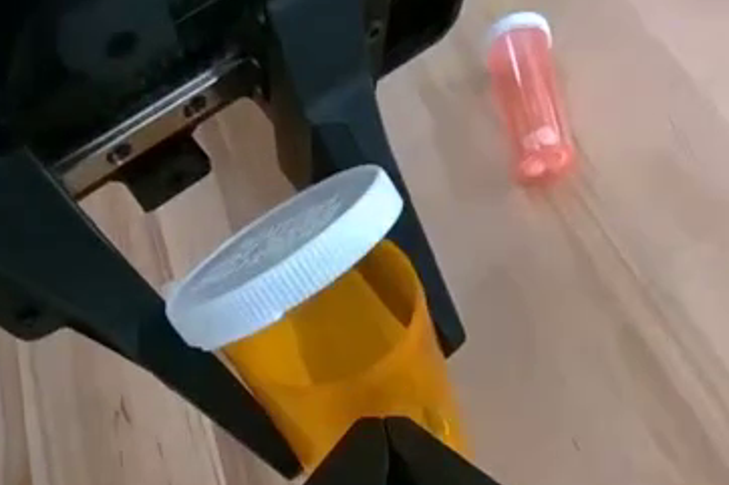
Quick check: width of the pink bottle? A rough figure will do. Tell me briefly. Answer: That'd be about 2 centimetres.
Report the depth value at the pink bottle. A rough figure will do. Tell me briefly. Answer: Roughly 25 centimetres.
What size is the pink bottle along its longest edge? A rough figure will do. Tell me briefly. Answer: Around 6 centimetres long.
Length of the straight line joining the pink bottle at (526, 95) and the white cap at (526, 19)? A rough figure will do. Tell me briefly. Answer: Roughly 3 centimetres in a straight line.
In this picture, how far from the camera is the white cap at (526, 19)? A rough figure will do. Tell me briefly. Answer: Somewhere near 25 centimetres.
